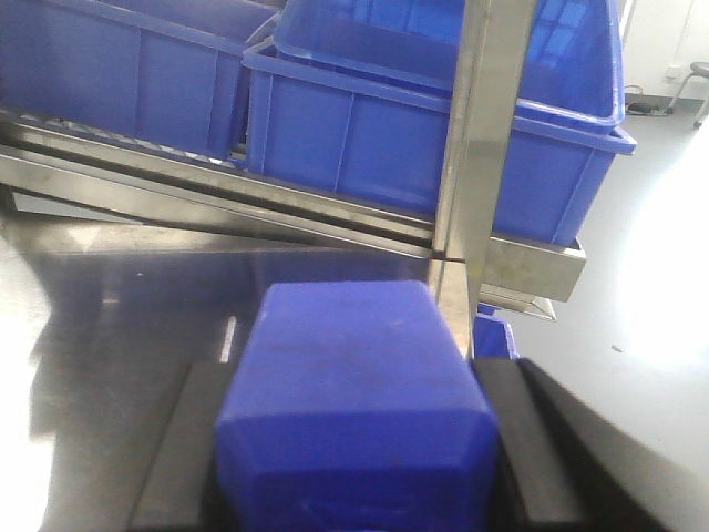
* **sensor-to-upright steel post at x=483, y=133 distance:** 24.1 inches
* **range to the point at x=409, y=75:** 26.8 inches
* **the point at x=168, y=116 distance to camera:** 30.3 inches
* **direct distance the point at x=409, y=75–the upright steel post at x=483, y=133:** 5.3 inches
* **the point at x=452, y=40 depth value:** 37.4 inches
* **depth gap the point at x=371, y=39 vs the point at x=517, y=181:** 10.0 inches
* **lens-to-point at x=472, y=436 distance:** 3.1 inches
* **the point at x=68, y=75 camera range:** 29.7 inches
